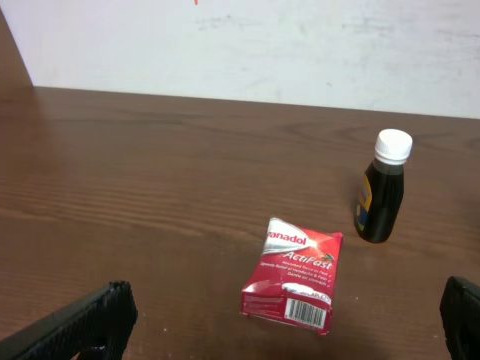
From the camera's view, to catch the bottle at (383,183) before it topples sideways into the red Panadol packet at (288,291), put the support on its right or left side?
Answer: left
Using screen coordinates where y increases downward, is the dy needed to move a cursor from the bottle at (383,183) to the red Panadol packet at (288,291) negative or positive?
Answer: positive
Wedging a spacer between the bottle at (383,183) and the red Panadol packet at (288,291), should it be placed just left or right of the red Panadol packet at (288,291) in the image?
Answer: right
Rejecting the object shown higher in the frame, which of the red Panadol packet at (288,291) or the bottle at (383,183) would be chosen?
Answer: the red Panadol packet
